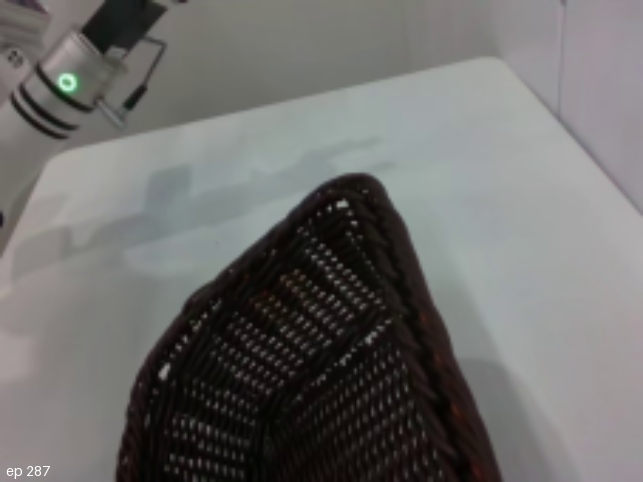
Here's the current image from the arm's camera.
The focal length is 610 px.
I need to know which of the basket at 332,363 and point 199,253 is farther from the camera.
Point 199,253
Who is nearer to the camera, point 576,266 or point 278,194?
Point 576,266
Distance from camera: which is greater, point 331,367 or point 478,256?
Point 478,256
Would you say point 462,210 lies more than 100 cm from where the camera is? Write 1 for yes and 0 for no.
0
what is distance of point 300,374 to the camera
Approx. 42.8 cm
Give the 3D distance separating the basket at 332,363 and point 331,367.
Approx. 0.3 cm
